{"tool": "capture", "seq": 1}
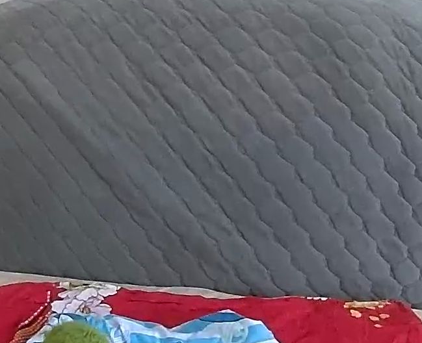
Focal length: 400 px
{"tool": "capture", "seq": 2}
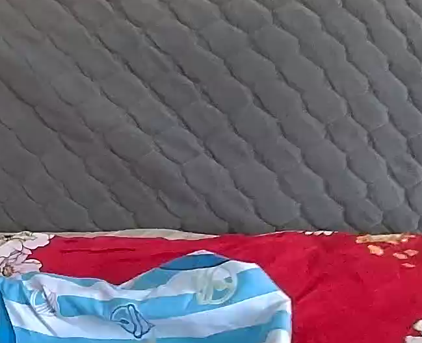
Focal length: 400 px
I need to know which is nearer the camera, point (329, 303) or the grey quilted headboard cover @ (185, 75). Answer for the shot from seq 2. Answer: The nearer one is point (329, 303).
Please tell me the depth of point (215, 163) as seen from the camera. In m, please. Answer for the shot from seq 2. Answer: Maybe 0.541 m.
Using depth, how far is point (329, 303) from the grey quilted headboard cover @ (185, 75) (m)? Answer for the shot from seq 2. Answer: Around 0.330 m.
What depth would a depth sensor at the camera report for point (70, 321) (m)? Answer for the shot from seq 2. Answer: Maybe 0.318 m.
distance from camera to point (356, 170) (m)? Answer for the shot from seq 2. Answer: The depth is 0.548 m.
